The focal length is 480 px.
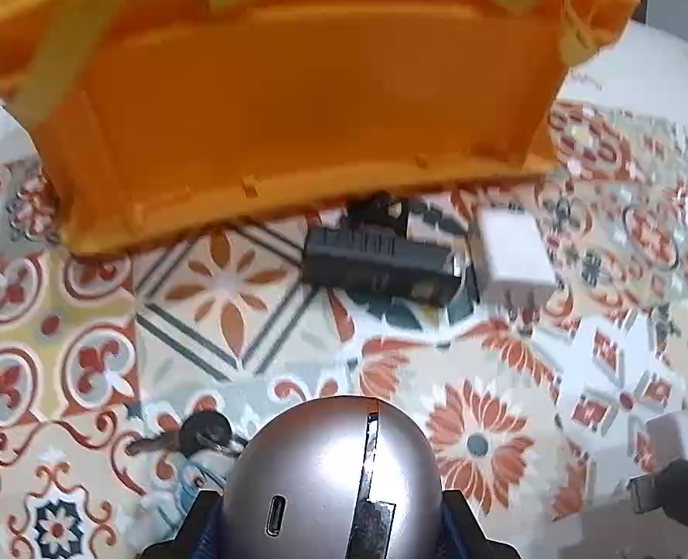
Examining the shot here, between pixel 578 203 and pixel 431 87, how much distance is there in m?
0.137

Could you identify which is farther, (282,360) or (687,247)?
(687,247)

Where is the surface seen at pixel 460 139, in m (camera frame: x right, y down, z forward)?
(0.065, -0.082, 0.259)

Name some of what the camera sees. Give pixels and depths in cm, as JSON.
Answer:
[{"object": "silver egg-shaped gadget", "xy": [330, 525], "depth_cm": 8.7}]

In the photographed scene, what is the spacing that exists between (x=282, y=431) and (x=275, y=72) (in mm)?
148

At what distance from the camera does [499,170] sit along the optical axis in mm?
268

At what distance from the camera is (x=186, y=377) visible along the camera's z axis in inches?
7.70

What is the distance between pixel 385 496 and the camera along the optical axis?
0.300ft

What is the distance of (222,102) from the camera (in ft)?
0.626

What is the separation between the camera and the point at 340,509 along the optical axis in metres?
0.088

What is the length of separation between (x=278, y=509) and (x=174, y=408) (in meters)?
0.114

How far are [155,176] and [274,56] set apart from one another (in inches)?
3.27

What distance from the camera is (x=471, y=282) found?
9.40 inches

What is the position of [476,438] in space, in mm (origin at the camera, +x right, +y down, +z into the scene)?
(58, 67, 192)

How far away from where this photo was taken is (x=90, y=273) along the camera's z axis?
0.223 meters

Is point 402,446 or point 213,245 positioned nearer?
point 402,446

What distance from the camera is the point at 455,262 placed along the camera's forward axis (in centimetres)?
20.8

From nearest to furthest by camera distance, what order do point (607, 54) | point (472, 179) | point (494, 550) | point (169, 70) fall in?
point (494, 550) < point (169, 70) < point (472, 179) < point (607, 54)
